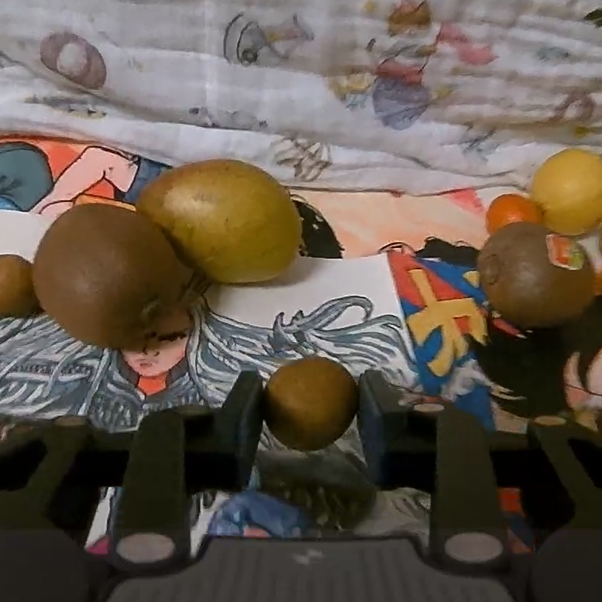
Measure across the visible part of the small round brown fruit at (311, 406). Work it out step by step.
Real span ~ 2.5 cm
Opposite edges: (311, 356), (311, 450)
Apparent span = 450 - 356 = 94 px
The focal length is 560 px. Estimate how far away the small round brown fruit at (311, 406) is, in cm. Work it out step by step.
Depth = focal length * real span / apparent span = 560 * 2.5 / 94 = 14.9 cm
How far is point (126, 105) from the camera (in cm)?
28.4
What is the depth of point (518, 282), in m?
0.249
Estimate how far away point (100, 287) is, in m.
0.195
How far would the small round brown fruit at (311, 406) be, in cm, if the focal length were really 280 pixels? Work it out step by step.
Depth = focal length * real span / apparent span = 280 * 2.5 / 94 = 7.4 cm
